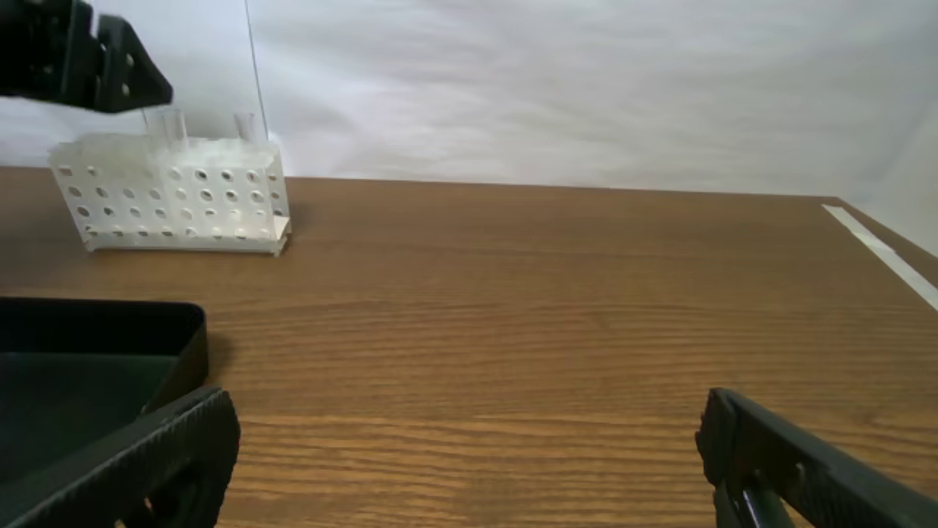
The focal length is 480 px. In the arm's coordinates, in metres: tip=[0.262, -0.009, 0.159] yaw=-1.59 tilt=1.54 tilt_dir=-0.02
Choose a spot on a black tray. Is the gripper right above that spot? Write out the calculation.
Black tray: at (103, 358)
Spot straight below the gripper: below the image
Error right in the image ≈ -0.247 m
Error up in the image ≈ 0.179 m
Image right, in the arm's axes = (cos(yaw), sin(yaw)) = (cos(-1.59), sin(-1.59)) = (-0.019, -1.000)
Image up, in the arm's axes = (-sin(yaw), cos(yaw)) = (1.000, -0.019)
Move = error right · image right + error up · image up = -0.247 · (-0.019, -1.000) + 0.179 · (1.000, -0.019) = (0.184, 0.244) m
New position = tip + move = (0.262, -0.009) + (0.184, 0.244) = (0.446, 0.235) m
Length of the move = √(0.184² + 0.244²) = 0.306 m
Lined up (within 0.02 m)? 0.306 ≥ 0.02, so no
